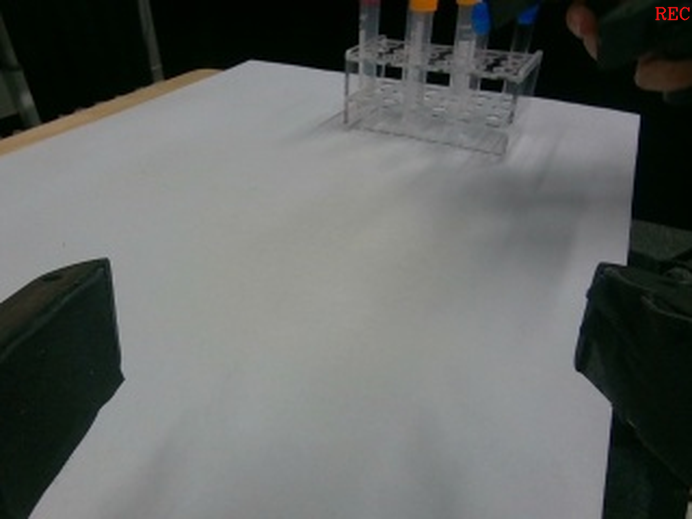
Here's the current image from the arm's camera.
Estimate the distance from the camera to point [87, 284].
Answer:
7.9 cm.
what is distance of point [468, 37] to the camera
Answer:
41.9 cm.
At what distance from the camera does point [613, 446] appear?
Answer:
19.7 cm.
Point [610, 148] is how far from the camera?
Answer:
44.0 cm.
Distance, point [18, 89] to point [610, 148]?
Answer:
180.0 cm.
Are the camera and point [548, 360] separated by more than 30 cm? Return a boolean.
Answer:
False
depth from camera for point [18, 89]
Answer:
151.1 cm.
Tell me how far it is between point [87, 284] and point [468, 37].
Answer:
42.1 cm.
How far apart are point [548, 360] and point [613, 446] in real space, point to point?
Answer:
4.6 cm.
